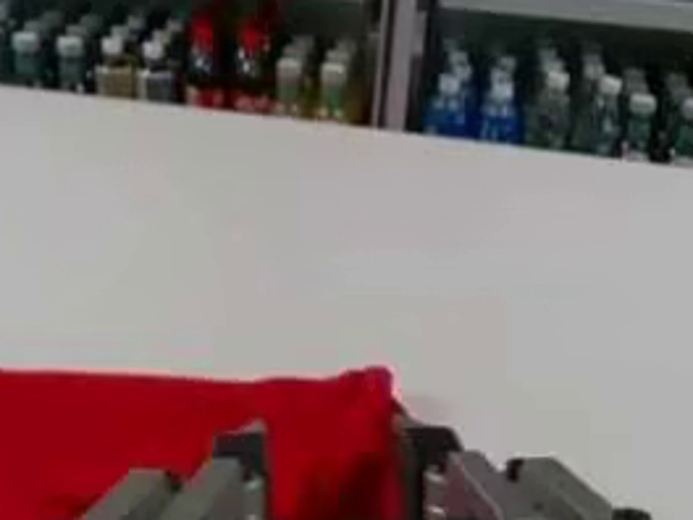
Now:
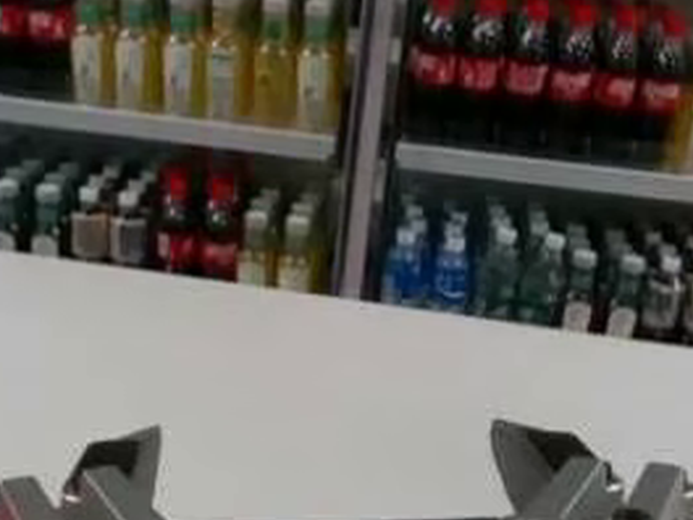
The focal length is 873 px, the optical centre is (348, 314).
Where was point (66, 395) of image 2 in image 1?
[64, 234]
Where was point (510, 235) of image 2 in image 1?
[562, 79]
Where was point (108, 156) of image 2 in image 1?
[132, 6]
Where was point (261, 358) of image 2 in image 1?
[281, 193]
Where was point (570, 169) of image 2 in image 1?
[630, 3]
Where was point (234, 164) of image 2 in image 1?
[264, 8]
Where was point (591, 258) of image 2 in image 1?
[650, 104]
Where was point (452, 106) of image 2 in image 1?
out of view
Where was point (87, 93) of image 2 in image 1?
out of view
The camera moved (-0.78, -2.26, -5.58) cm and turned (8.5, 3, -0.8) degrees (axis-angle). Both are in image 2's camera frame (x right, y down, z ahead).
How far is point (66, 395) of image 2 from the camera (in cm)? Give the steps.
Same point in image 1: (64, 234)
Lens distortion: small
With the camera's turn undone = (64, 234) rotated by (-8.5, -3, 0.8) degrees = (14, 359)
Parallax in x = 14 − 66 = -52 px
Pixels from centre = 14 − 348 = -334 px
Depth = (focal length × move right − pixels from centre × move ahead) ÷ parallax = (873 × (-0.78) − (-334) × (-5.58)) ÷ (-52) = (-680.94 − 1863.72) ÷ (-52) = -2544.66 ÷ (-52) = 48.9 cm
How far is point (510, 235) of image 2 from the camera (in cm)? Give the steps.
Same point in image 1: (562, 79)
Lens distortion: small
With the camera's turn undone = (562, 79) rotated by (-8.5, -3, 0.8) degrees = (511, 218)
Parallax in y = 218 − 235 = -17 px
Pixels from centre = 218 − 314 = -96 px
Depth = (focal length × move down − pixels from centre × move ahead) ÷ parallax = (873 × (-2.26) − (-96) × (-5.58)) ÷ (-17) = (-1972.98 − 535.68) ÷ (-17) = -2508.66 ÷ (-17) = 147.6 cm
